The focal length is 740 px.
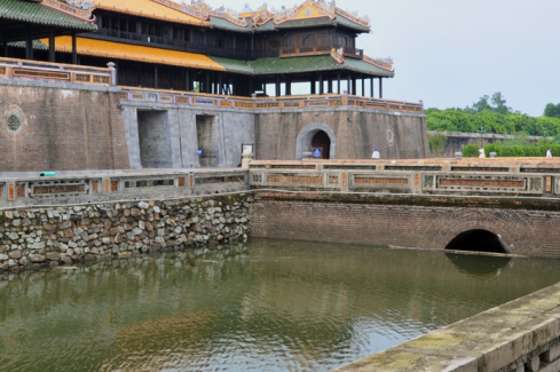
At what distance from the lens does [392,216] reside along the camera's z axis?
73.2 feet

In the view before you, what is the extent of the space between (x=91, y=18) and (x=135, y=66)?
7.58 metres

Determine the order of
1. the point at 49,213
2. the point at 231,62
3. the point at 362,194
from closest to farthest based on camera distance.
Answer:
1. the point at 49,213
2. the point at 362,194
3. the point at 231,62

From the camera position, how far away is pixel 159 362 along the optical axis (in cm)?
1156

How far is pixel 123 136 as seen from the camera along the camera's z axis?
28378 millimetres

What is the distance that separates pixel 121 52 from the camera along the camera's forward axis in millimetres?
33372

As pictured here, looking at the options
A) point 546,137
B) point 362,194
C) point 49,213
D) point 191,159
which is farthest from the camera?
point 546,137

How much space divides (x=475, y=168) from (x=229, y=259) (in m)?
8.55

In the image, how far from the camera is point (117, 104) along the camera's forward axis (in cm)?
2818

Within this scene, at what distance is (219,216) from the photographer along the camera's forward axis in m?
23.3

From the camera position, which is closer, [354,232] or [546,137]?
[354,232]

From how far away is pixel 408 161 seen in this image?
26696 mm

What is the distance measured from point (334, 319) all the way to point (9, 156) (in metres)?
14.0

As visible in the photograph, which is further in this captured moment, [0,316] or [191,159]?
[191,159]

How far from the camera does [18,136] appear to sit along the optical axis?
24.0 meters

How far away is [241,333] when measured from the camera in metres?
13.4

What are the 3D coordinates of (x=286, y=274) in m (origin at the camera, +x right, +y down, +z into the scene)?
(0.15, 2.22, 18.92)

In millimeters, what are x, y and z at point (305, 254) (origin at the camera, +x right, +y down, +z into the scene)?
(699, 1972, 21668)

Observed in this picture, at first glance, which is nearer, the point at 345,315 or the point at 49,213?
the point at 345,315

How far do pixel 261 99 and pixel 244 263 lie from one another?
1819 centimetres

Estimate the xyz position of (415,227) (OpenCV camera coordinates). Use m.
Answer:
(3.86, 1.18, 22.00)

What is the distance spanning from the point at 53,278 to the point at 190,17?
77.1 feet

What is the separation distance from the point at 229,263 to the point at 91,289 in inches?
192
